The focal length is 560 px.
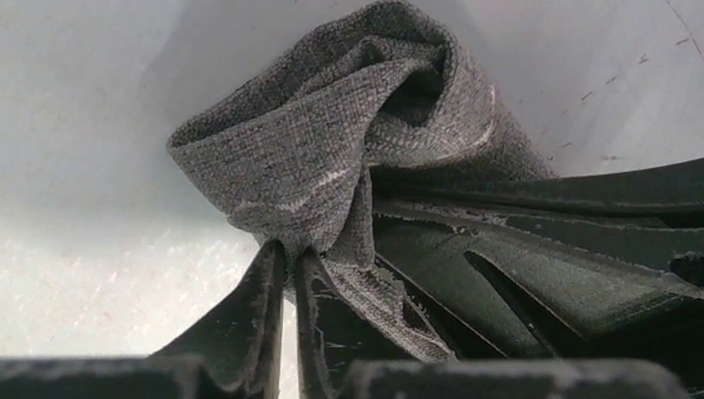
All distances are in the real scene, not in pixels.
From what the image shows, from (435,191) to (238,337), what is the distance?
74 mm

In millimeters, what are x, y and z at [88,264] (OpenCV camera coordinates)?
(-68, 17, 136)

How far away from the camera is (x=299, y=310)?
101 mm

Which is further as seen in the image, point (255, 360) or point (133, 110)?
point (133, 110)

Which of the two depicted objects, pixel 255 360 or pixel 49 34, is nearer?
pixel 255 360

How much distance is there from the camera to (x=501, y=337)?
0.511 ft

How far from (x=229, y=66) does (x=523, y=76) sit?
9.7cm

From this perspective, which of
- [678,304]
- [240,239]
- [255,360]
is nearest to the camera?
[255,360]

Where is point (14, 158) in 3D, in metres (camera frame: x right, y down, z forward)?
(-0.075, -0.009, 0.116)

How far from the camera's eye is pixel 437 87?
133mm

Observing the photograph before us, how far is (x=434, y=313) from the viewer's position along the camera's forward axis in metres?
0.16

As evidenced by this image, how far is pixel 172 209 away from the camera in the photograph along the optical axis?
141mm

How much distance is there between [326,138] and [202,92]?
33 millimetres

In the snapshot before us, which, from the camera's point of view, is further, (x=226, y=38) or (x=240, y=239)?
(x=240, y=239)

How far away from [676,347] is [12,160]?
0.514 feet

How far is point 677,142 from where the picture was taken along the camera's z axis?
241 mm

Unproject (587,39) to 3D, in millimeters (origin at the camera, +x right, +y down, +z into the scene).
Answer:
(76, -52, 188)

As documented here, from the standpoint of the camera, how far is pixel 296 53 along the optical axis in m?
0.14

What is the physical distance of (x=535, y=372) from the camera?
0.115ft

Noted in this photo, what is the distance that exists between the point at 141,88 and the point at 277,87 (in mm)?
32

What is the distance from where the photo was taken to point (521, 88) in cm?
18.3

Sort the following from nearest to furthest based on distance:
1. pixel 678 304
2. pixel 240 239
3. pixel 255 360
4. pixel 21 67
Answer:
pixel 255 360 < pixel 21 67 < pixel 678 304 < pixel 240 239

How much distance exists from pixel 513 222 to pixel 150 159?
0.289 ft
